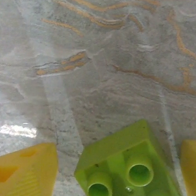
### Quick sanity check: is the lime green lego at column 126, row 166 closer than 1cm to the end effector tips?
No.

